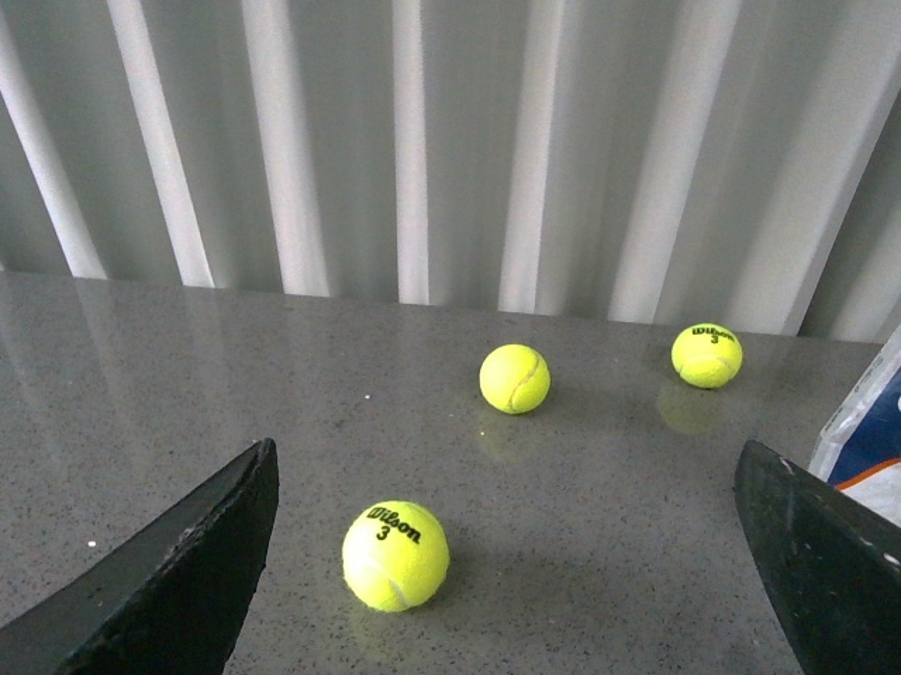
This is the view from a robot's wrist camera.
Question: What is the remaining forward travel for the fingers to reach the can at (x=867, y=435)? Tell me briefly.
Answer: Around 18.5 cm to go.

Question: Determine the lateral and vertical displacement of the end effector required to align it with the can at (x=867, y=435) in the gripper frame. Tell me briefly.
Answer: Move 24.2 cm right and 14.4 cm down.

